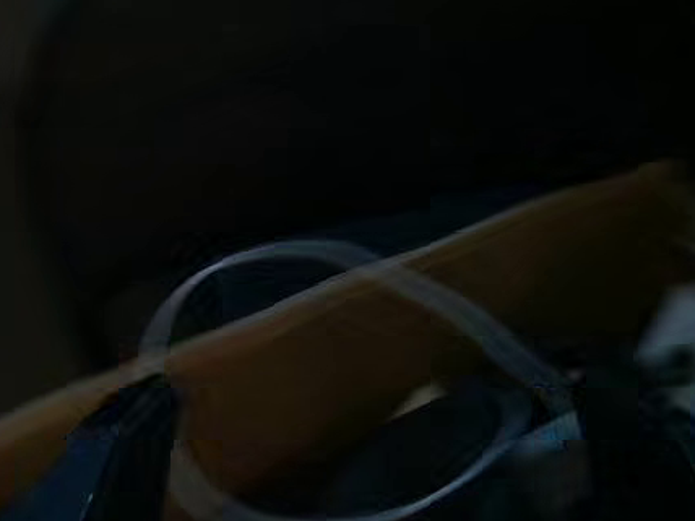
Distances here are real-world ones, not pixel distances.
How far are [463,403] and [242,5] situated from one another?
23.4 cm

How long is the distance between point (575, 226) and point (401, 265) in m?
0.102

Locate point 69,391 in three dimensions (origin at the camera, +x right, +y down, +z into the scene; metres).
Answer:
(-0.142, 0.067, 0.330)

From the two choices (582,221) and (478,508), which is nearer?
(478,508)

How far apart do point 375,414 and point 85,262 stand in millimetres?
195

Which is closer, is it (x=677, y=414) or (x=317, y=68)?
(x=677, y=414)

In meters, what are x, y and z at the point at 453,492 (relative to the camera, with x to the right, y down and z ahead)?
(0.050, 0.109, 0.305)

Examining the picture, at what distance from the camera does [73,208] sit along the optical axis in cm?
37.2

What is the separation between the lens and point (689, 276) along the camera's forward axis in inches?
14.98

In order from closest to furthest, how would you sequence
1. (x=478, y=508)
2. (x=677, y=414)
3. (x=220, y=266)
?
(x=677, y=414), (x=478, y=508), (x=220, y=266)

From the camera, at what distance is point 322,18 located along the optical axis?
343 mm

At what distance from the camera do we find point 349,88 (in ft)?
1.171

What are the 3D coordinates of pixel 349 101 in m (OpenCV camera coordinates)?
(0.001, -0.084, 0.359)

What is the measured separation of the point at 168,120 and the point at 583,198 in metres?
0.229

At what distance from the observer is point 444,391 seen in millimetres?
387

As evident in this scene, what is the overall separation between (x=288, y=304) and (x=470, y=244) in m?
0.101

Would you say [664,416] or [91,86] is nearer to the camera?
[664,416]

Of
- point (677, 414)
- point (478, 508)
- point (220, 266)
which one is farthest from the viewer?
point (220, 266)

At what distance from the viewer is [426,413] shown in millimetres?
367

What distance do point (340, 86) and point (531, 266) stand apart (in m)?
0.143

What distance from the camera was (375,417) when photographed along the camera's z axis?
1.307 feet

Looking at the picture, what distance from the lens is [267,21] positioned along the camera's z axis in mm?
342

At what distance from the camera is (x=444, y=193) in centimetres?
38.2
